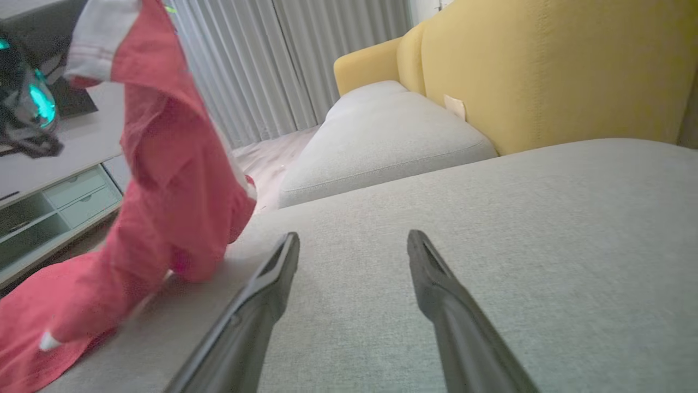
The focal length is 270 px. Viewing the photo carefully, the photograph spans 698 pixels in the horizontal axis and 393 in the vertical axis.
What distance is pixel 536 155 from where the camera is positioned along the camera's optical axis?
38.9 cm

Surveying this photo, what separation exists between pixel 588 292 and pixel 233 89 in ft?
13.645

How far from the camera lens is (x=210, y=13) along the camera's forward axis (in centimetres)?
312.9

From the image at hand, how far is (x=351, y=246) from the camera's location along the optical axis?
289mm

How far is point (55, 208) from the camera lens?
1631 millimetres

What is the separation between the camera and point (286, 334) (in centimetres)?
21.6

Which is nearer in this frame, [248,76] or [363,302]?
[363,302]

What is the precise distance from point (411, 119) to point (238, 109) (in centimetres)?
351.2

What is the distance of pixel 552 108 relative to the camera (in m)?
0.480

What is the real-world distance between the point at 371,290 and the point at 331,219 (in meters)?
0.149

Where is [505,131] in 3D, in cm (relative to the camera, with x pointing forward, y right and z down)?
(58.8, 34.5, -19.3)

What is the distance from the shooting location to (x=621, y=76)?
1.429ft

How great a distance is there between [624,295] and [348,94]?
2.438m

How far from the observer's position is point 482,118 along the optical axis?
703 millimetres

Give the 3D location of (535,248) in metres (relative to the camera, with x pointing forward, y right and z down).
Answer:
(0.221, 0.155, 0.025)

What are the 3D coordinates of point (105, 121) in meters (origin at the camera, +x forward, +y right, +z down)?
(2.419, -2.273, -0.907)

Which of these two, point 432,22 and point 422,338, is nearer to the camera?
point 422,338

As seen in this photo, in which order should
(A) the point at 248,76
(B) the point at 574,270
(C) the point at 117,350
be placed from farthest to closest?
(A) the point at 248,76 > (C) the point at 117,350 > (B) the point at 574,270

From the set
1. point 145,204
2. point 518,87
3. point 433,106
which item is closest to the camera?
point 145,204

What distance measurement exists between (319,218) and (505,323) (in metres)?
0.255

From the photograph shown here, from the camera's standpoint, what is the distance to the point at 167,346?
0.795 feet

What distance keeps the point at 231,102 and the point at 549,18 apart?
393.8 cm

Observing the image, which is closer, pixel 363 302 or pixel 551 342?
pixel 551 342
